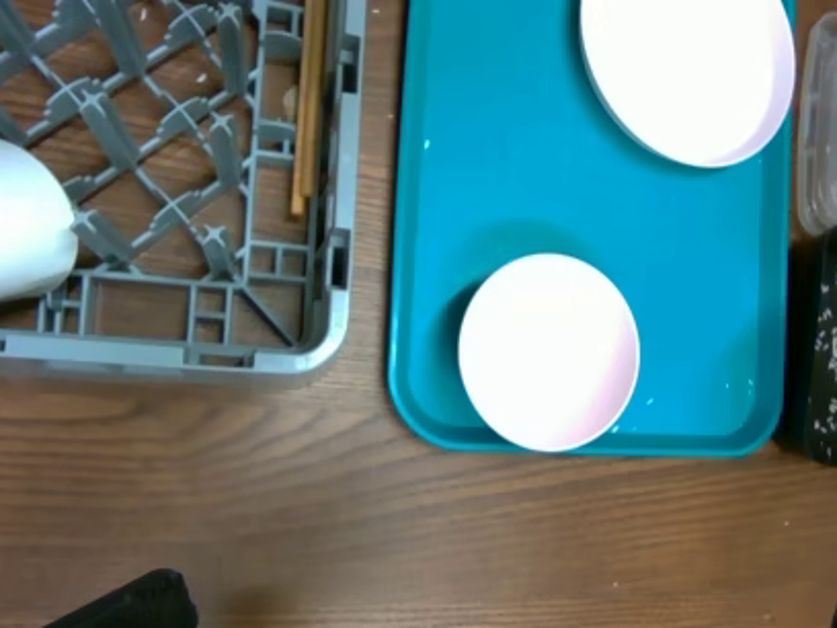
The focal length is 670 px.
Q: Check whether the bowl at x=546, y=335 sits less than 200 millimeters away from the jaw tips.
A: Nope
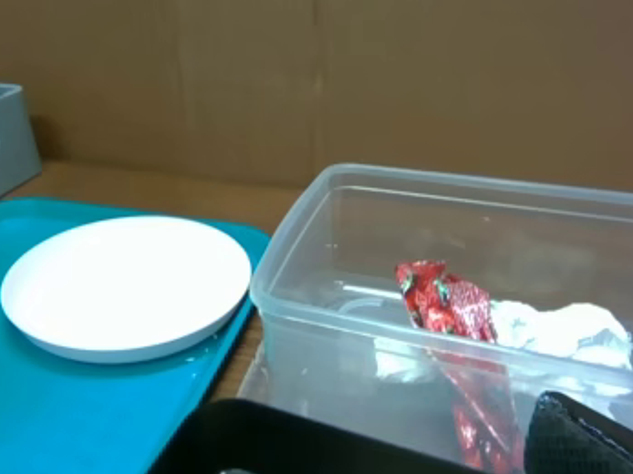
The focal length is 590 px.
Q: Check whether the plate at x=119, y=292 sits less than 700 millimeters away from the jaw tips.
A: Yep
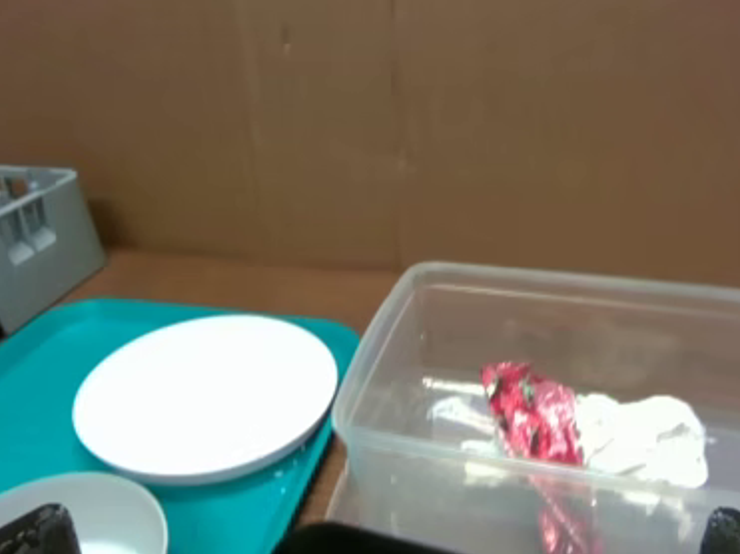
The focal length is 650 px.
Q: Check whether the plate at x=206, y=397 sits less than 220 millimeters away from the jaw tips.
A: Nope
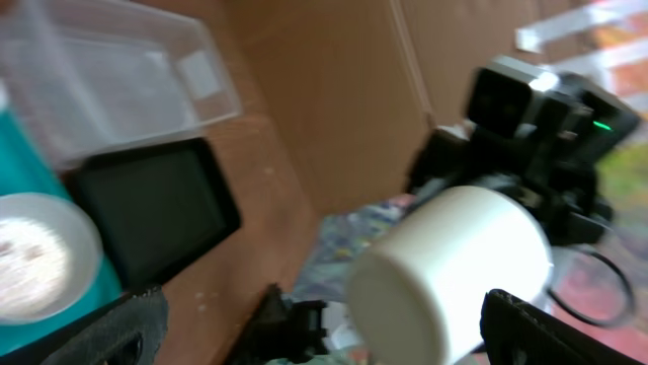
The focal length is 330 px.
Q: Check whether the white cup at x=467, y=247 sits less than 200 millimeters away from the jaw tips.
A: Yep
